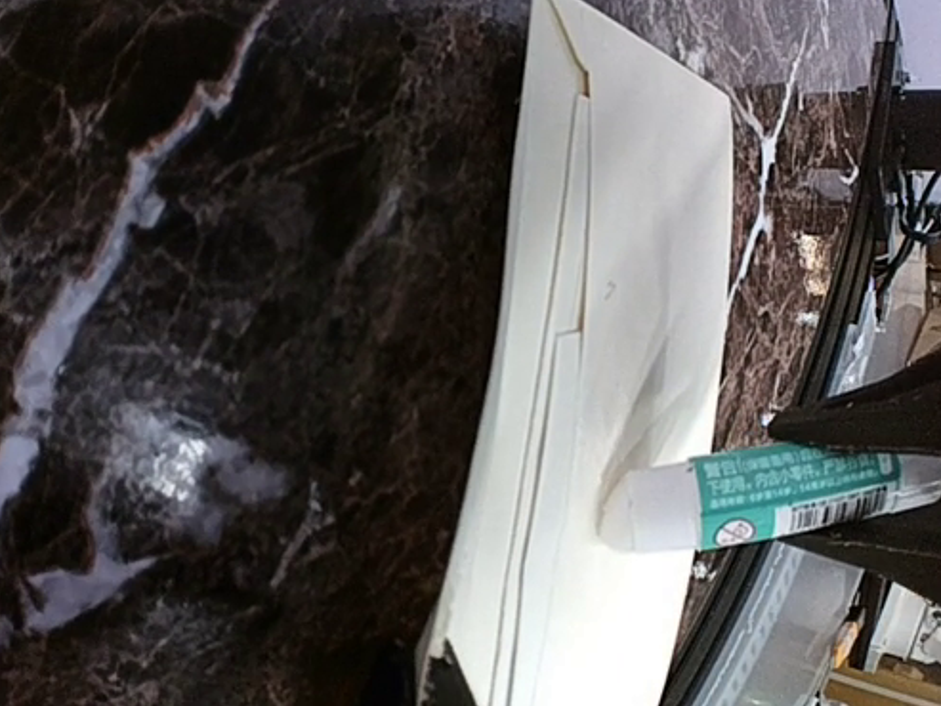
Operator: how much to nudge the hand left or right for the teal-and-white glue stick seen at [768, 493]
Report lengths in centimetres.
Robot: Right by 8.1 cm
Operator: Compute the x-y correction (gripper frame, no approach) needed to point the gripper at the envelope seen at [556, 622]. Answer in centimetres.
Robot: Right by 3.5 cm, down by 4.1 cm
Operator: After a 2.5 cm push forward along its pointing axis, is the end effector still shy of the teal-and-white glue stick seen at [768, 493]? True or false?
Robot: True
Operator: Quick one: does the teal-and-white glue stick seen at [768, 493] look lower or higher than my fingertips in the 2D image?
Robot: Higher
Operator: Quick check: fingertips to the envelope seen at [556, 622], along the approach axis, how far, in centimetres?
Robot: 4.0 cm
